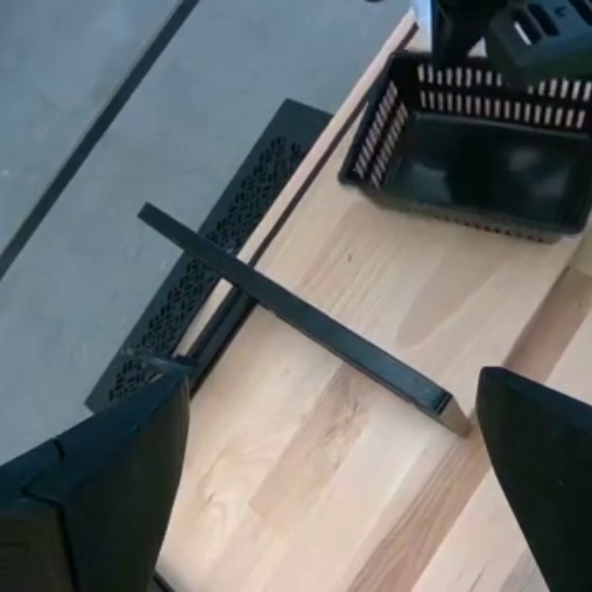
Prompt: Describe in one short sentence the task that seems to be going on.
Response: The gripper seems to be about to pick up or move a long black bar on the wooden surface.

Prompt: What forward advance puts the fingertips level with the black basket at column 490, row 157, in millimetres?
Response: 315mm from the fingertips.

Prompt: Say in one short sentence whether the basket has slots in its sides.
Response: Yes, the basket has slots in its sides.

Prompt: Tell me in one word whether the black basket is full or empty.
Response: Empty

Prompt: Please give the horizontal and the vertical move that line up the jaws with the black basket at column 490, row 157. I need it in millimetres.
Response: 146mm right and 21mm up in the gripper's own frame.

